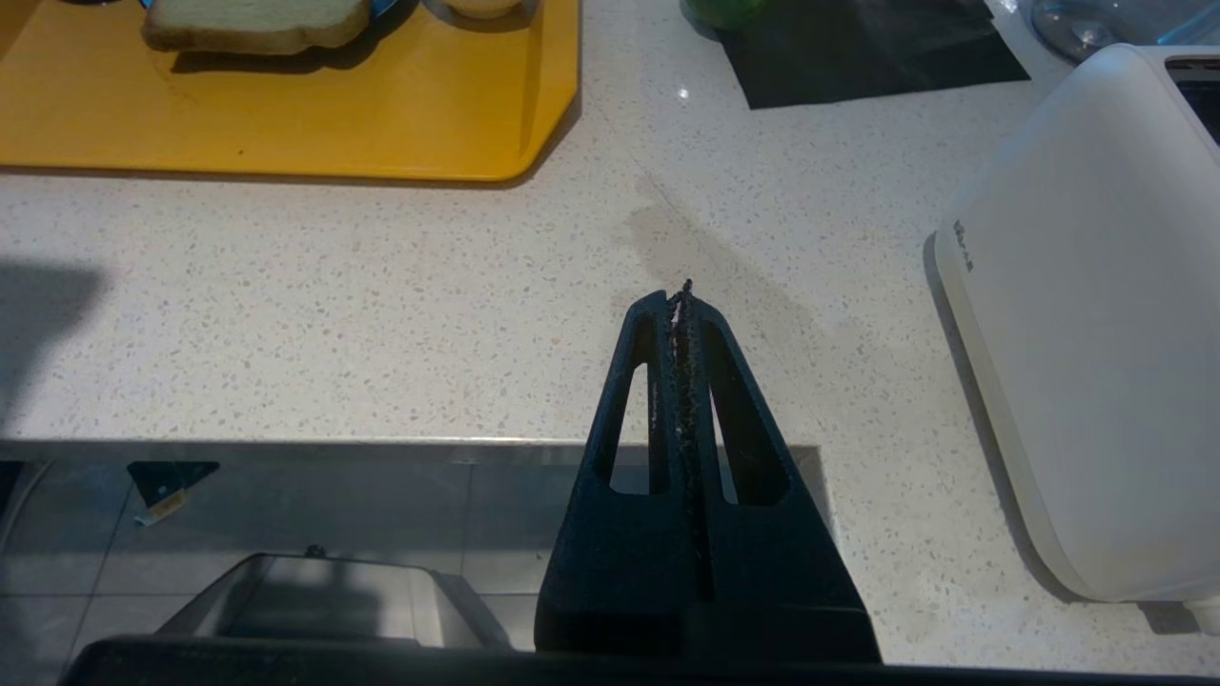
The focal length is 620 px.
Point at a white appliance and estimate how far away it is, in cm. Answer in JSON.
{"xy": [1078, 236], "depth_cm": 27.6}
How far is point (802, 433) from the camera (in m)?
0.345
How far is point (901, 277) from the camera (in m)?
0.400
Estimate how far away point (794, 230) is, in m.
0.410
